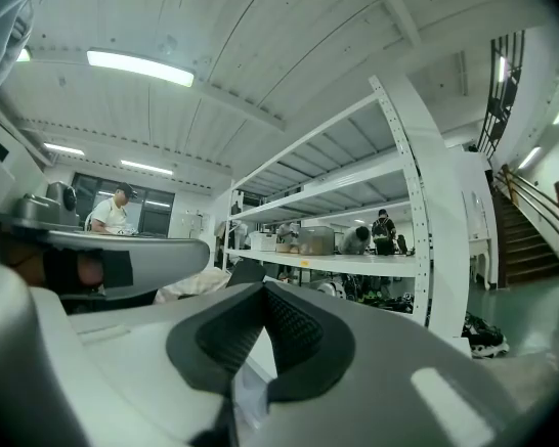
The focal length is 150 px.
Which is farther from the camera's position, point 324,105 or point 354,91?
point 324,105

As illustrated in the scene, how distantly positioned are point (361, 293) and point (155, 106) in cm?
379.5

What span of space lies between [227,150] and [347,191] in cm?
256.4

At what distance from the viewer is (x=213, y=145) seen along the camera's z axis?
2486mm

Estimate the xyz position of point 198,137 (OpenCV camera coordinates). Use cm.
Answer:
(-141.2, -147.8, 221.9)

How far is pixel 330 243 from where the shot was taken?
4.244 feet

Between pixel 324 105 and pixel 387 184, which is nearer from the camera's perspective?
pixel 387 184

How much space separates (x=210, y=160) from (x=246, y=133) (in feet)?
4.134

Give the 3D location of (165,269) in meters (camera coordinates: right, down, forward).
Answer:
(-0.064, 0.028, 0.074)

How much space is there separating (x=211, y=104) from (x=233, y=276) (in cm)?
209.6

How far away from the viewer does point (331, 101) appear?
139.0cm

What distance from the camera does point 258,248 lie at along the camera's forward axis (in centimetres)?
184.8

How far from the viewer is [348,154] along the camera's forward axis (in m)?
1.156

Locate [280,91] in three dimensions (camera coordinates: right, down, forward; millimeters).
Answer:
(28, -1563, 1454)

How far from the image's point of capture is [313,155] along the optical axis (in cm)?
120.4

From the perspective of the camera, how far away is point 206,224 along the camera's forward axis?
434.8 cm

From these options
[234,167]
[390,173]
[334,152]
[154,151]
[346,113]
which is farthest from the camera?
[234,167]

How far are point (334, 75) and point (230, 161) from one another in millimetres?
2524

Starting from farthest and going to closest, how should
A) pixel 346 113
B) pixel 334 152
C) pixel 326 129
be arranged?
pixel 334 152, pixel 326 129, pixel 346 113

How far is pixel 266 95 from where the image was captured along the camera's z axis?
4.939 feet

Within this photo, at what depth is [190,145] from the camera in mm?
2430

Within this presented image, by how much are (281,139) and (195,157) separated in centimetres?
198.4

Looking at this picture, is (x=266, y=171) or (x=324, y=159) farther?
(x=266, y=171)
